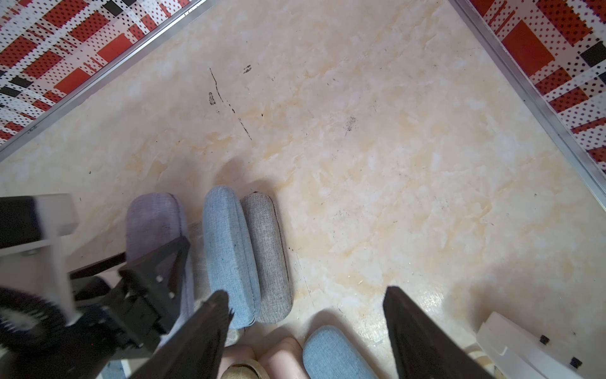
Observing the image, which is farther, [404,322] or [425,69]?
[425,69]

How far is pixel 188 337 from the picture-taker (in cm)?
6.7

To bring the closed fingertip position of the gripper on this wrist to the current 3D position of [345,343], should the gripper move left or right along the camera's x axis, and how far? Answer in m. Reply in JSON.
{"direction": "right", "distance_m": 0.049}

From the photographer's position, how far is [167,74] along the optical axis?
389mm

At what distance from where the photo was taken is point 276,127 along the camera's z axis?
0.337 meters

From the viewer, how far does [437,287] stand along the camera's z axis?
0.272m

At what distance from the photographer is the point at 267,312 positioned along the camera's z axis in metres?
0.276

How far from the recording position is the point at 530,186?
267mm

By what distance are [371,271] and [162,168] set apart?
0.373 metres

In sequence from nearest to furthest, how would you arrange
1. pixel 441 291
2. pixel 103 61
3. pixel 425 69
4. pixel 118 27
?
pixel 441 291 < pixel 425 69 < pixel 118 27 < pixel 103 61

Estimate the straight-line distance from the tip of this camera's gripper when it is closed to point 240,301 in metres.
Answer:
0.176

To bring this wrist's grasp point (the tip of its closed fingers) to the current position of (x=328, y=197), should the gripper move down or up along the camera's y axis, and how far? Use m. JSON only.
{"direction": "up", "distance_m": 0.035}

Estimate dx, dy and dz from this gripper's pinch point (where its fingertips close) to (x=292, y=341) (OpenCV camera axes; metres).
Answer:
(-0.018, 0.147, 0.196)

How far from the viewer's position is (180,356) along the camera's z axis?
2.44 inches

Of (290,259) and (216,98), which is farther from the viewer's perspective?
(216,98)

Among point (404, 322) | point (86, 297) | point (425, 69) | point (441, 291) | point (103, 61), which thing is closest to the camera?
point (404, 322)

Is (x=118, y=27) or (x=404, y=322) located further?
(x=118, y=27)

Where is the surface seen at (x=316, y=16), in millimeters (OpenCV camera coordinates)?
(20, -260, 348)

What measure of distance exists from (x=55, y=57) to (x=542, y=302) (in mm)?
828

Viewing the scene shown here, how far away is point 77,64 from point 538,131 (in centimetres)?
77.5

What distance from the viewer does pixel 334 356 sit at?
25.7cm

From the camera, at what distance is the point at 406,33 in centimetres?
31.9

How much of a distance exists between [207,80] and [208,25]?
0.331ft

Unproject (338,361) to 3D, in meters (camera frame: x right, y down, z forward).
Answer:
(0.040, 0.196, 0.255)

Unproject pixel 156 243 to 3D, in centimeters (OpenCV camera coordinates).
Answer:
(-17.4, 6.2, 24.8)

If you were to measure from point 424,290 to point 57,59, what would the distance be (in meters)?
0.714

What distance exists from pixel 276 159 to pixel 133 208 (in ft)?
0.632
